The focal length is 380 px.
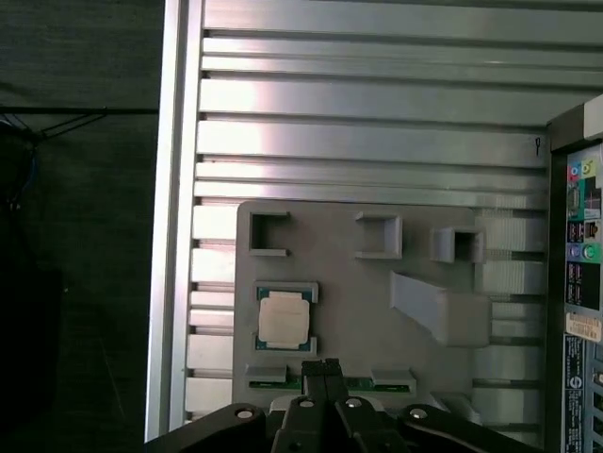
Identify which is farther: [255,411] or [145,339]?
[145,339]

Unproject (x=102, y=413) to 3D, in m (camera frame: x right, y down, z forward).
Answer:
(-0.628, 0.583, 1.177)

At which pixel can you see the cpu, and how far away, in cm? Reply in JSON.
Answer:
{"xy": [283, 318], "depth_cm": 32.4}

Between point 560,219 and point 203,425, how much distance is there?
35.1 cm

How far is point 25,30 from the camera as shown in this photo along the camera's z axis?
4.058ft

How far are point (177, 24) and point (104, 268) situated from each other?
40.78 inches

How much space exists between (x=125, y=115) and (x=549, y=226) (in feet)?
4.093

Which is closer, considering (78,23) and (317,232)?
(317,232)

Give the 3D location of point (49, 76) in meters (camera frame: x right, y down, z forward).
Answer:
(-0.833, -0.511, 1.231)

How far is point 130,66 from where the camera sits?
4.022ft

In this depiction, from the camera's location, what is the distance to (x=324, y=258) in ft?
1.118

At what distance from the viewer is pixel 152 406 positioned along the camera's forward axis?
13.55 inches

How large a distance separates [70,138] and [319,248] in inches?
47.65

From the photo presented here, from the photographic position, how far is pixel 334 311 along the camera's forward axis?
1.113ft

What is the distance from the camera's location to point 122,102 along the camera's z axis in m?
1.223

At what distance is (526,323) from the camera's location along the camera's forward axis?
1.137 ft

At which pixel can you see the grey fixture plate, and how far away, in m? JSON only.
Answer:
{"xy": [349, 311], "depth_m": 0.339}

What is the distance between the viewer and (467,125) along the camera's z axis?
353 millimetres
